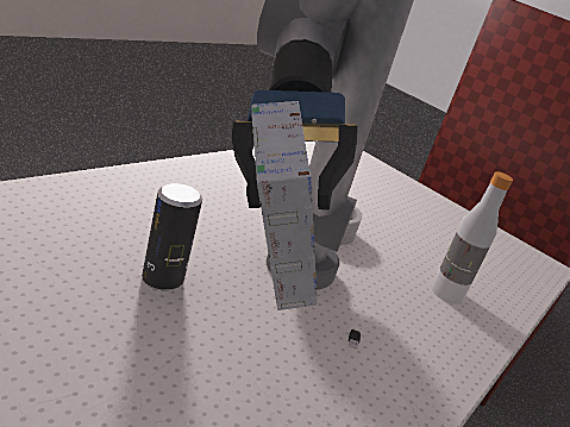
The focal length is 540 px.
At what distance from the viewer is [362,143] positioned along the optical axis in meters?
0.685

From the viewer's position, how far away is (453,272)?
2.799 ft

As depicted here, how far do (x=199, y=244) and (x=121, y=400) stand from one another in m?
0.310

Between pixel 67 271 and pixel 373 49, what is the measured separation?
1.519 feet

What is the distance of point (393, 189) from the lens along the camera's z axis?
124.6 centimetres

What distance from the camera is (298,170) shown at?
0.368 m

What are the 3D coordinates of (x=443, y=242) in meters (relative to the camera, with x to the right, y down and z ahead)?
(0.325, 0.059, 1.072)

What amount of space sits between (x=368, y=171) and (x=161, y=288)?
2.325 feet

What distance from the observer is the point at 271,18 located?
1.968 ft

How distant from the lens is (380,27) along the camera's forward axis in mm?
569

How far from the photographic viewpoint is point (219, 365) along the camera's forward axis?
63.9cm

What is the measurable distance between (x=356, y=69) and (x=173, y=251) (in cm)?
31.7

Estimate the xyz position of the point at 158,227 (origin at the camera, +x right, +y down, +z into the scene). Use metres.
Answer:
(-0.149, 0.017, 0.688)

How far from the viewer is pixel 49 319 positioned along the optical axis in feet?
2.119

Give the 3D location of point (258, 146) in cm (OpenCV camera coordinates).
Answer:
(-1.7, -4.7, 38.6)

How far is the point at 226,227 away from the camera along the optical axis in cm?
90.8

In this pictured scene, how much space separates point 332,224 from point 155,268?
0.239 meters
